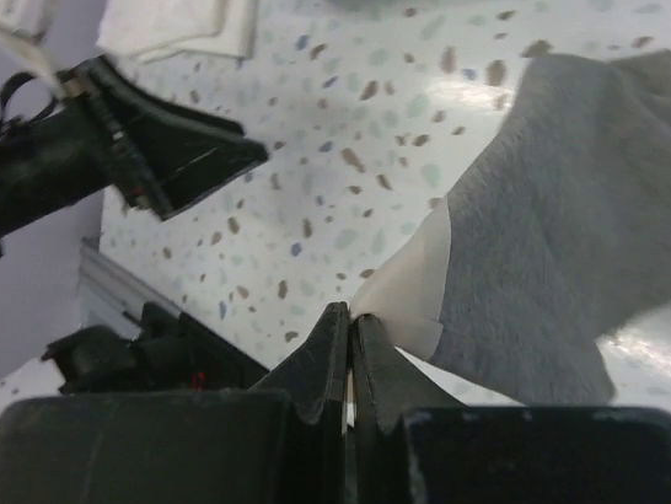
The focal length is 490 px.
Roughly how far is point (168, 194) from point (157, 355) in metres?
0.290

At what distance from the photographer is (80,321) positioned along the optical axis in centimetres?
78.2

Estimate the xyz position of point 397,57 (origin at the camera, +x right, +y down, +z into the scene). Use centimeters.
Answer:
(5.1, -15.8, 39.1)

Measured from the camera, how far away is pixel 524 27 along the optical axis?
326 mm

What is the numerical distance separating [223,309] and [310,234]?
0.161 metres

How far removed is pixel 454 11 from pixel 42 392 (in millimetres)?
481

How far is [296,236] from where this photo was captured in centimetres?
47.5

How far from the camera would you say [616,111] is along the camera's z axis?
0.260 metres

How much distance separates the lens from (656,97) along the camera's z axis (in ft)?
0.880

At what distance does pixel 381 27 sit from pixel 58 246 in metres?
0.585

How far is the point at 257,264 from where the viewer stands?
1.685 ft

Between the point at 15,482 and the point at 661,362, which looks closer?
the point at 15,482

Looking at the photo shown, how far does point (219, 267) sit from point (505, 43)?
14.70 inches

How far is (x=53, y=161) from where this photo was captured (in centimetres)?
30.8

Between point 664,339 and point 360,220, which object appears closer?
point 664,339

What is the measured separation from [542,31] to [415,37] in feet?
0.326

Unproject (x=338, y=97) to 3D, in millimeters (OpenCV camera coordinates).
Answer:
(3, -138, 432)

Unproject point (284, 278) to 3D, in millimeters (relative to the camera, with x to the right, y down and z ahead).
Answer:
(-51, 27, 490)

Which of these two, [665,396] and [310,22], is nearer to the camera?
[665,396]

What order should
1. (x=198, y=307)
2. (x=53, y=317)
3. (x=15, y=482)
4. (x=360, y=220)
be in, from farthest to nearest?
(x=53, y=317) → (x=198, y=307) → (x=360, y=220) → (x=15, y=482)

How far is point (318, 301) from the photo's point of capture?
463 millimetres

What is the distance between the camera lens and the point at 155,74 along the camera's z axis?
611 mm

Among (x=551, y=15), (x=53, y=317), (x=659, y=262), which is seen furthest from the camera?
(x=53, y=317)
